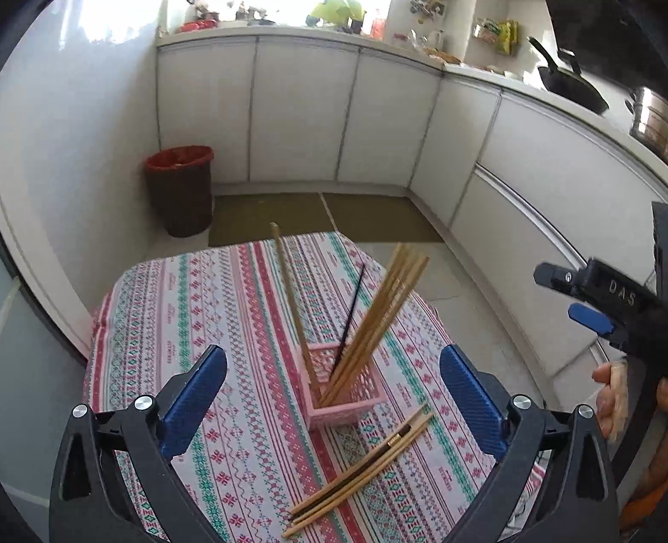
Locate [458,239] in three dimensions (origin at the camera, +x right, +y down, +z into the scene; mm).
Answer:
(511, -135, 998)

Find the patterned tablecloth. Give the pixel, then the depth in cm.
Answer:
(232, 320), 38.6 cm

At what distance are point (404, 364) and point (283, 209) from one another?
91.0 cm

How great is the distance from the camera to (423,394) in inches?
13.40

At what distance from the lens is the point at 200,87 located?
2.398 feet

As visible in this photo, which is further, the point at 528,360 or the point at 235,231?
the point at 235,231

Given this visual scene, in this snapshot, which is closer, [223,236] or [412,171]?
[223,236]

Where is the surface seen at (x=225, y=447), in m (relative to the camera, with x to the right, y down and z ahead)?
(-0.133, 0.213, 0.248)

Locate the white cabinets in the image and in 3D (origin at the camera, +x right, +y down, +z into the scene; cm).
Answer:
(301, 115), at (-13.4, -63.9, 93.9)

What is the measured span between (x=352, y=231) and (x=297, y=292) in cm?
68.1

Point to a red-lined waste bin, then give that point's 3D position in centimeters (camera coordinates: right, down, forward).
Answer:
(180, 190), at (-52.2, -27.8, 76.1)

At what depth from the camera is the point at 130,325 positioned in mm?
334

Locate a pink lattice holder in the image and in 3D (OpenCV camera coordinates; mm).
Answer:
(346, 390), at (14, 134, 275)

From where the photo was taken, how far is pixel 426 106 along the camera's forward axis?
0.995 m

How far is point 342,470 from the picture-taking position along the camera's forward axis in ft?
0.827

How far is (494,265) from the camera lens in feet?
2.676

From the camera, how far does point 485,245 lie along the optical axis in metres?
0.852

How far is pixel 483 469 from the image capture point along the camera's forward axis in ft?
0.824

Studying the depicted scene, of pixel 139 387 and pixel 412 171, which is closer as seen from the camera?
pixel 139 387

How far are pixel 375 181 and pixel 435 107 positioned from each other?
0.494 metres

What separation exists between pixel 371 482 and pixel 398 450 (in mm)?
55

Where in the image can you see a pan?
(566, 83)
